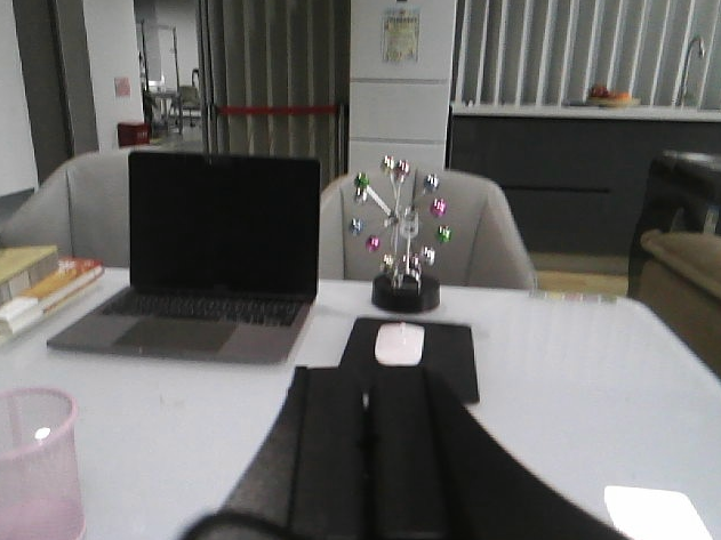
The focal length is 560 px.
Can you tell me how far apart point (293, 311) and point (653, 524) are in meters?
0.50

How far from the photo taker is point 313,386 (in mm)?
108

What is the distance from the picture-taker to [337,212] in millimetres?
1093

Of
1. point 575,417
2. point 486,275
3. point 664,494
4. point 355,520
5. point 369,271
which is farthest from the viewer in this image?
point 369,271

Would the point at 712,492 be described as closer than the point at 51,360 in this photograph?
Yes

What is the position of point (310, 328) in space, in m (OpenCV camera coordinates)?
(-0.069, 0.080, 0.777)

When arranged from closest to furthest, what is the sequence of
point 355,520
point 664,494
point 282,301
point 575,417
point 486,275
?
point 355,520 → point 664,494 → point 575,417 → point 282,301 → point 486,275

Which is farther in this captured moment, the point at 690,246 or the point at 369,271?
the point at 690,246

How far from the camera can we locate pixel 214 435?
54.1 cm

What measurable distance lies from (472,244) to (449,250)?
0.144 feet

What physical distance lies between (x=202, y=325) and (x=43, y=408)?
32.7cm

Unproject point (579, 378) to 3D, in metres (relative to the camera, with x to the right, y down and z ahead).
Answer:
(0.253, 0.125, 0.660)

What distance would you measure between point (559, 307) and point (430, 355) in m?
0.27

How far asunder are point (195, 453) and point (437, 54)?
2.98 meters

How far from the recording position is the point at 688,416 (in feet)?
1.94

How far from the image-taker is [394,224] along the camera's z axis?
2.747ft

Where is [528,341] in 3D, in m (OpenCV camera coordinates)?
(0.222, 0.095, 0.750)

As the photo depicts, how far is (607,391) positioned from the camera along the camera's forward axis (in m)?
0.64

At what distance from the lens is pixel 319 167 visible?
32.92 inches

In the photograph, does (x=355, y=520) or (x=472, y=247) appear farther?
(x=472, y=247)

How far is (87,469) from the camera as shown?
491 millimetres

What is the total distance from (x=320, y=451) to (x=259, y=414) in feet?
1.67

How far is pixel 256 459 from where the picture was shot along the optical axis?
8.7cm
